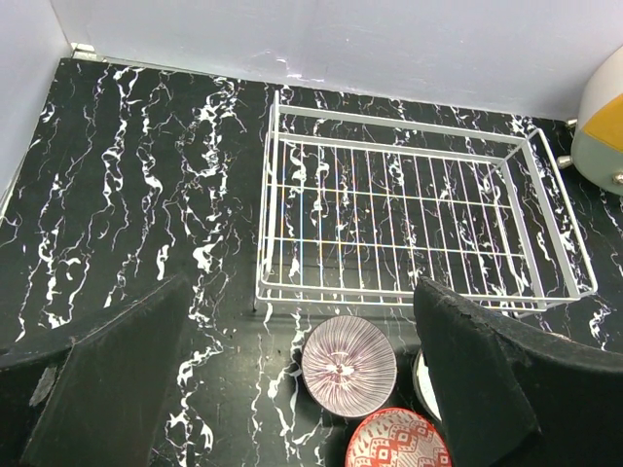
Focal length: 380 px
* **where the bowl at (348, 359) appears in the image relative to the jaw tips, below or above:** below
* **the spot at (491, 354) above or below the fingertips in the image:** below
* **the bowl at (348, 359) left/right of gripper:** right
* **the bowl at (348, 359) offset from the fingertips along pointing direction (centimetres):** 11
